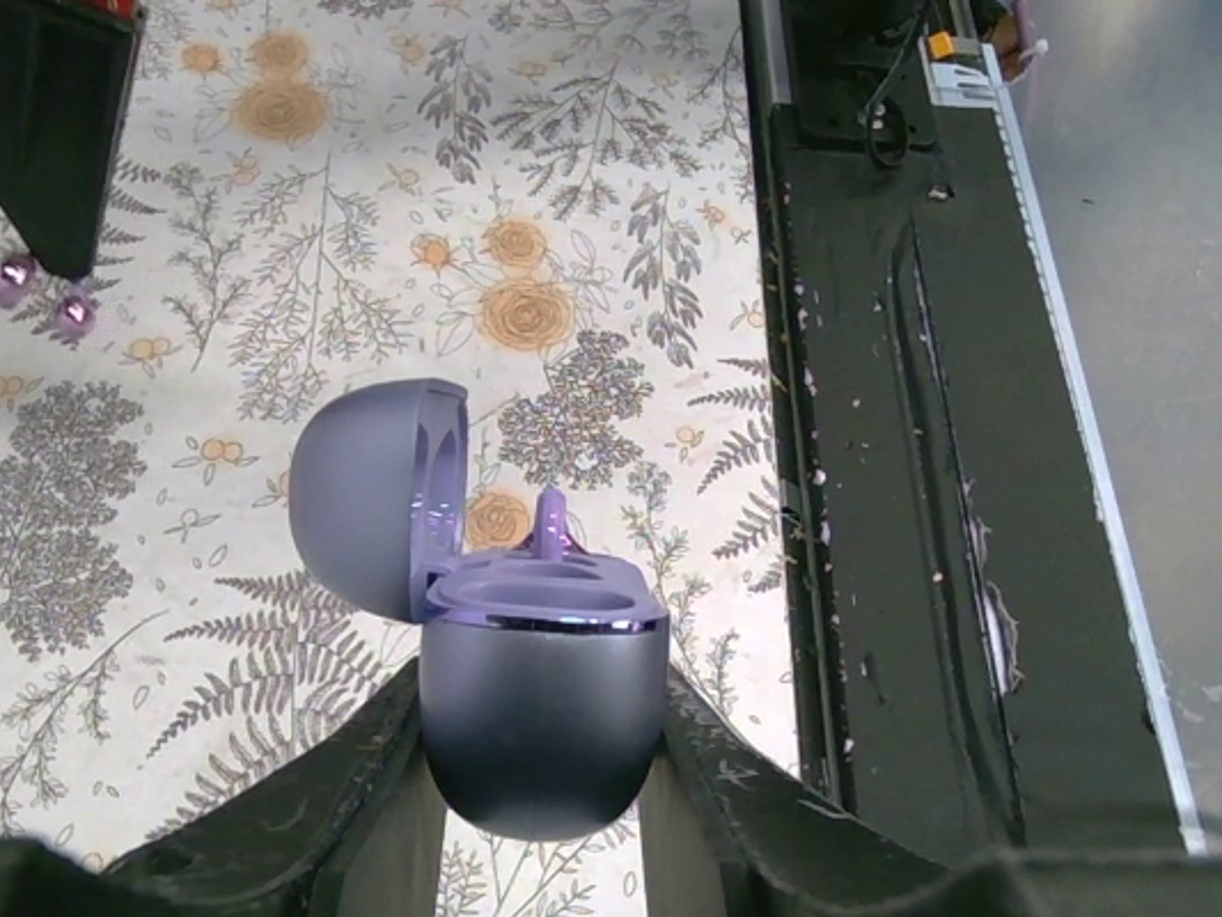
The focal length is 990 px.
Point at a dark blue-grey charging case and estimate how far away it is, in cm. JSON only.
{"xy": [542, 617], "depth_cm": 9.7}
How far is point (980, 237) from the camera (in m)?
0.47
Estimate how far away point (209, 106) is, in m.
0.48
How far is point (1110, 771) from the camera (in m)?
0.36
